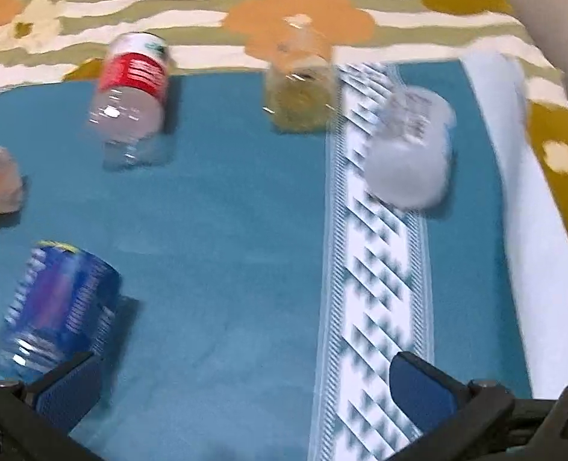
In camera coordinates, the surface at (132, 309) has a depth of 11.3 inches.
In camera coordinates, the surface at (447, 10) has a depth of 30.6 inches.
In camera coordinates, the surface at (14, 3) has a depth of 38.0 inches.
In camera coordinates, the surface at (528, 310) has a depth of 9.0 inches.
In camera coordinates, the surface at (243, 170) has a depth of 13.7 inches.
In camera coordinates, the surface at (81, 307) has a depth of 9.2 inches.
